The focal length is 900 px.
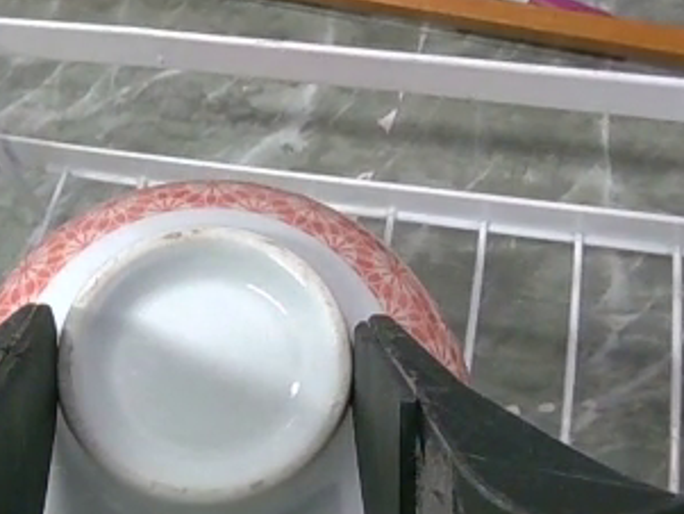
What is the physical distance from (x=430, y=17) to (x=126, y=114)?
0.124 m

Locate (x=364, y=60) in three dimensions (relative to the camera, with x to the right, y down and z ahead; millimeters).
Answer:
(5, -47, 214)

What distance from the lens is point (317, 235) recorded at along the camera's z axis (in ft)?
0.573

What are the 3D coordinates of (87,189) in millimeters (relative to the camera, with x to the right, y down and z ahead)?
(-96, -25, 330)

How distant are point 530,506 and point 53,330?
0.098m

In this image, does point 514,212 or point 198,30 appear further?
point 198,30

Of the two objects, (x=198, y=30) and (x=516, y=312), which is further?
(x=198, y=30)

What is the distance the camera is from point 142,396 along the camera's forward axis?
144 millimetres

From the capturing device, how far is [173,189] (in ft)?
0.593

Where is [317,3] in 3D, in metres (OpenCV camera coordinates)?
(-0.011, -0.102, 0.357)

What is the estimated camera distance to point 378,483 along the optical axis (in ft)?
0.417

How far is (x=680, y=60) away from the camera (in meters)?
0.326

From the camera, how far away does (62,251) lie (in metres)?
0.169

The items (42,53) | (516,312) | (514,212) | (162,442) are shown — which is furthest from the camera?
(516,312)

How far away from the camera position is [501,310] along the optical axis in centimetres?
30.1

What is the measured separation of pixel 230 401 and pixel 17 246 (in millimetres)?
205

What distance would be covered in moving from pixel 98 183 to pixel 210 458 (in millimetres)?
213

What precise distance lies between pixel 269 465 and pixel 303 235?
0.048m

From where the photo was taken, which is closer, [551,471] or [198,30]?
[551,471]

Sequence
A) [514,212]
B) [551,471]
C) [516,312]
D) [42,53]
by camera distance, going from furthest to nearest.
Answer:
[516,312] → [514,212] → [42,53] → [551,471]

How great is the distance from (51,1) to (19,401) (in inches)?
11.75

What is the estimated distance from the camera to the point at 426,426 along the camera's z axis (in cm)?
9.7

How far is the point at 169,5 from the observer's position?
0.371 metres
